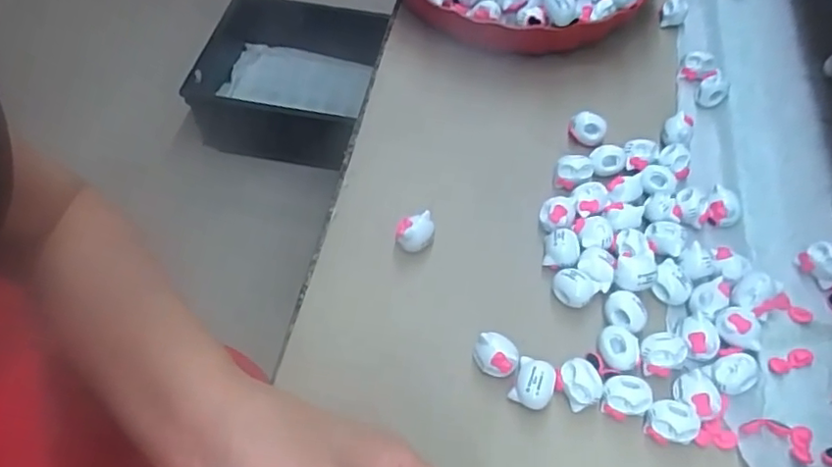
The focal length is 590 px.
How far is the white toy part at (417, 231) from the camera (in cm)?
37.6
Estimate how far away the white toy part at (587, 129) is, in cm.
42.8
